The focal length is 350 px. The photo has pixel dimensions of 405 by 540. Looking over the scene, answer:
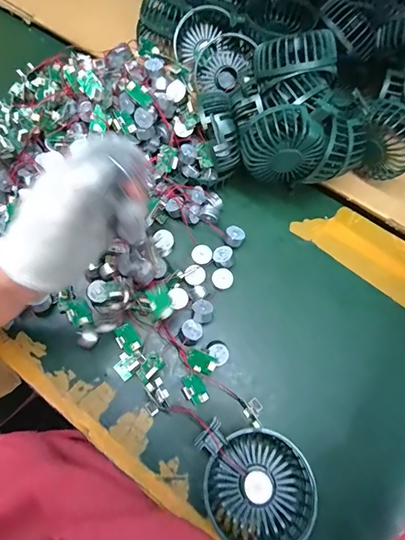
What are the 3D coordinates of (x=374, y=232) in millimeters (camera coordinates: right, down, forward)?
(213, -47, 432)

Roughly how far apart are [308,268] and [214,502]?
0.256 meters

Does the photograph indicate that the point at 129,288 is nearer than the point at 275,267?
Yes

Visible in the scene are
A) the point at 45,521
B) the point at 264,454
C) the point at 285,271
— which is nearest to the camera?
the point at 45,521

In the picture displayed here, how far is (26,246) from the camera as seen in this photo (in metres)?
0.225

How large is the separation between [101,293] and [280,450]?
0.235 metres

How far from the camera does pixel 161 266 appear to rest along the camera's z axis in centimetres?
39.0

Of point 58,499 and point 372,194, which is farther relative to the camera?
point 372,194

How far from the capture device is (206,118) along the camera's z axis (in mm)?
358

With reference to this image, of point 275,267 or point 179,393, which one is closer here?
point 179,393

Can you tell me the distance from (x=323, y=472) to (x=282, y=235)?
0.830ft

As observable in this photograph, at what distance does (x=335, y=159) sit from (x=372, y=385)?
0.243m

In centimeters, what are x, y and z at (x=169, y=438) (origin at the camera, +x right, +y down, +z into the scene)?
(-3.2, 16.4, 35.1)

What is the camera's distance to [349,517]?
34.0cm

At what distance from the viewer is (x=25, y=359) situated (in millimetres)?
371

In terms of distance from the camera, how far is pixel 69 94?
39.7cm

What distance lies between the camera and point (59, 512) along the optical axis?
26.7 centimetres

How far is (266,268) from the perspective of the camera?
414 millimetres

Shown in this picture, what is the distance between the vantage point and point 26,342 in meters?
0.376

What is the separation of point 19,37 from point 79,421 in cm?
57.8

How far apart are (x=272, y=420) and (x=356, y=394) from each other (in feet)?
0.313

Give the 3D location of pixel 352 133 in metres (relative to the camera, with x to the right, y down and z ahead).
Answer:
(0.153, -0.140, 0.351)

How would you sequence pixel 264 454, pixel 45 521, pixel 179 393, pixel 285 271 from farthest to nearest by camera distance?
pixel 285 271, pixel 179 393, pixel 264 454, pixel 45 521
